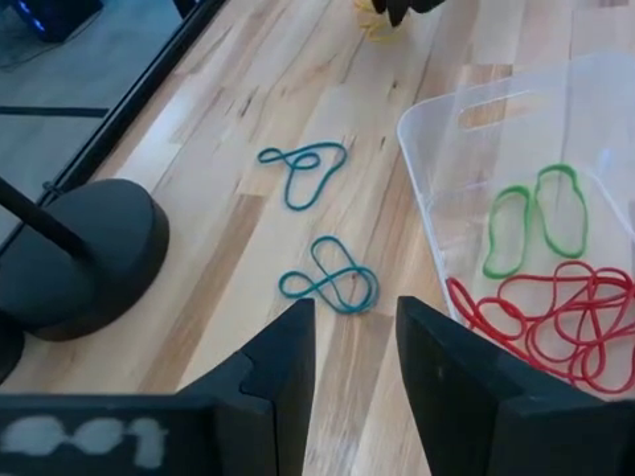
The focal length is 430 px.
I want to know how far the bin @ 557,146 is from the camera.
Its depth is about 32 cm.
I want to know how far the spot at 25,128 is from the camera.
Its depth is about 227 cm.
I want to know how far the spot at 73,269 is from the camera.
Its depth is about 35 cm.
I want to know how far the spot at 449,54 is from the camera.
Its depth is about 41 cm.
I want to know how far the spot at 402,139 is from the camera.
Its depth is about 37 cm.
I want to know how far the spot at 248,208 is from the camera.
Its depth is about 37 cm.
